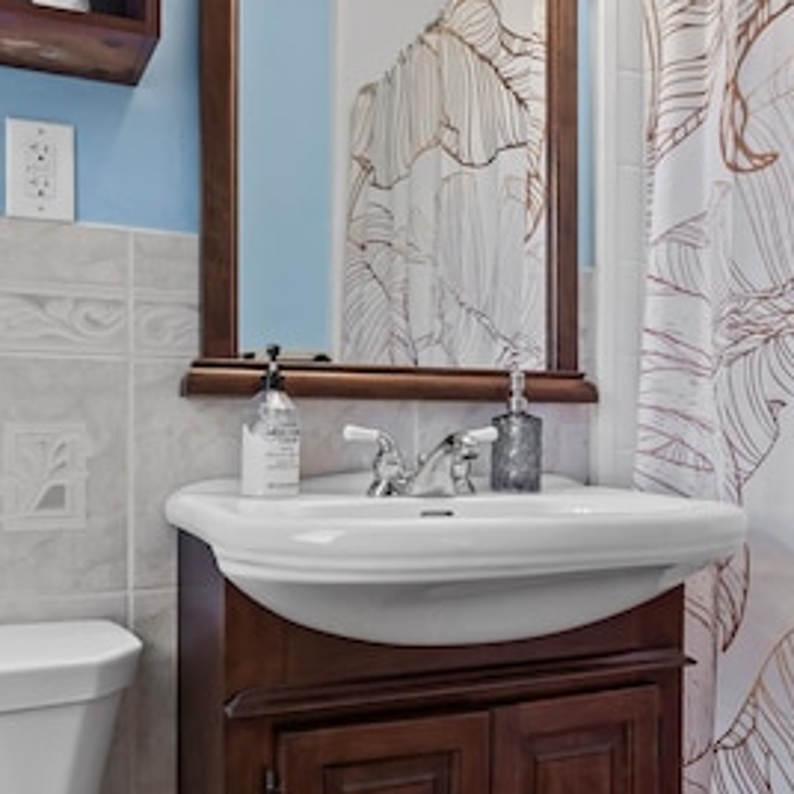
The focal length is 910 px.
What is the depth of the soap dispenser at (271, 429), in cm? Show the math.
Edge pixels: (271, 344), (271, 496)
Physical span ≈ 19.6 cm
Span in the image = 496 - 344 = 152 px
Depth = focal length × physical span / span in the image = 910 × 19.6 / 152 = 117.3 cm
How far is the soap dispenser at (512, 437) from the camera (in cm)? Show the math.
Edge pixels: (517, 367), (514, 493)
Physical span ≈ 19.0 cm
Span in the image = √((517 - 514)² + (493 - 367)²) = 126 px
Depth = focal length × physical span / span in the image = 910 × 19.0 / 126 = 137.2 cm
